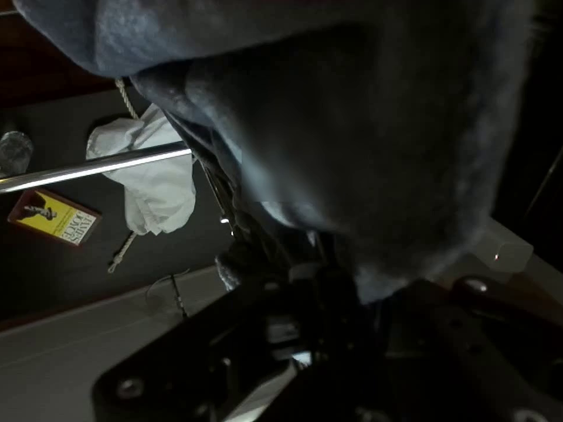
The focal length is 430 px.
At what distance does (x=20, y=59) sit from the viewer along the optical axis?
120.3 cm

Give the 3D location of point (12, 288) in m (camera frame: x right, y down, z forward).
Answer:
(-0.721, 0.208, 1.122)

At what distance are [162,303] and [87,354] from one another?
306mm

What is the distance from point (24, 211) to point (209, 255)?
50.4cm

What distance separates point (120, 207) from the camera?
3.623 feet

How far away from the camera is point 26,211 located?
1.00m

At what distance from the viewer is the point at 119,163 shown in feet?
1.93

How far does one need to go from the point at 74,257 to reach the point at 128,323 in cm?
48.7

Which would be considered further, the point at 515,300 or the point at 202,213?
the point at 202,213

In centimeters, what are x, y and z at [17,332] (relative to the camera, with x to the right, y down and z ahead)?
(-97.1, 44.8, 154.3)

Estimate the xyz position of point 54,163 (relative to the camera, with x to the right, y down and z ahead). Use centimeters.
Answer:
(-52.5, -10.9, 97.3)

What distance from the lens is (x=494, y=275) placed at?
1309 mm

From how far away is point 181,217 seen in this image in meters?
1.12

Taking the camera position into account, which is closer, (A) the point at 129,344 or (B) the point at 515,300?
(B) the point at 515,300

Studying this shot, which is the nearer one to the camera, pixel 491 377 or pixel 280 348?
pixel 491 377

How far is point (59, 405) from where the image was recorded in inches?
50.59

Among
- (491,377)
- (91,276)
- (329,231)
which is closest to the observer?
(491,377)

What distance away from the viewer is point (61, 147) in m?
0.96

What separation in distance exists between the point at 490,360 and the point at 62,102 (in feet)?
3.27

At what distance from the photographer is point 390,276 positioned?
5.02 inches

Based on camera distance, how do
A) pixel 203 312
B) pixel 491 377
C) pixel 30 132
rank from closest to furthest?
pixel 491 377 < pixel 203 312 < pixel 30 132

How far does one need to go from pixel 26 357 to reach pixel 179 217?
0.85 m

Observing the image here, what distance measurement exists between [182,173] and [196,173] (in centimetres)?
7.5
